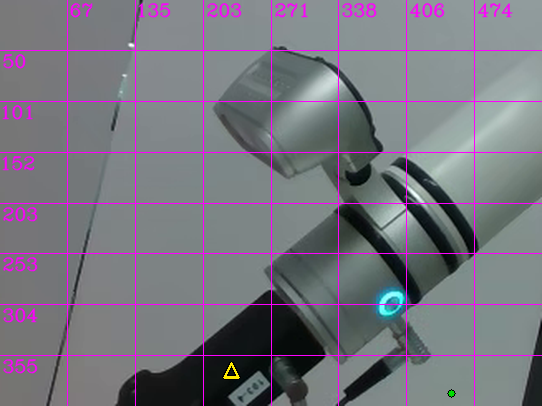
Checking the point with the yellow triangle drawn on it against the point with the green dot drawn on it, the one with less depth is the point with the yellow triangle drawn on it.
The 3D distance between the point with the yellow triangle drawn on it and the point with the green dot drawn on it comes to 16 inches.
